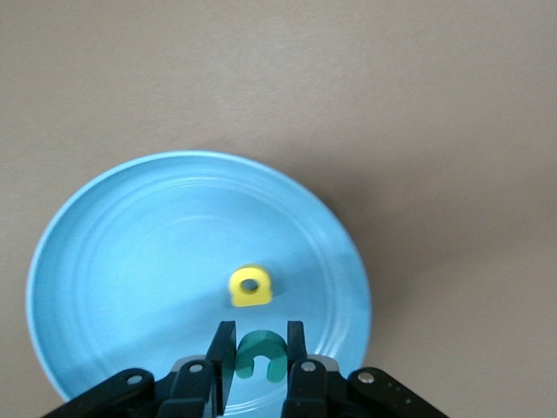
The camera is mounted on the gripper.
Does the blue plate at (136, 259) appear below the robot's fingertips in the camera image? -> no
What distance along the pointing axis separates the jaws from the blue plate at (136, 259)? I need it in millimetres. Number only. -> 48
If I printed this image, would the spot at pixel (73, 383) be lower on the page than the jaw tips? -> yes
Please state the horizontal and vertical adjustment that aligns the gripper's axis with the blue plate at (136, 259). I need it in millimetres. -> 80 to the left, then 29 up
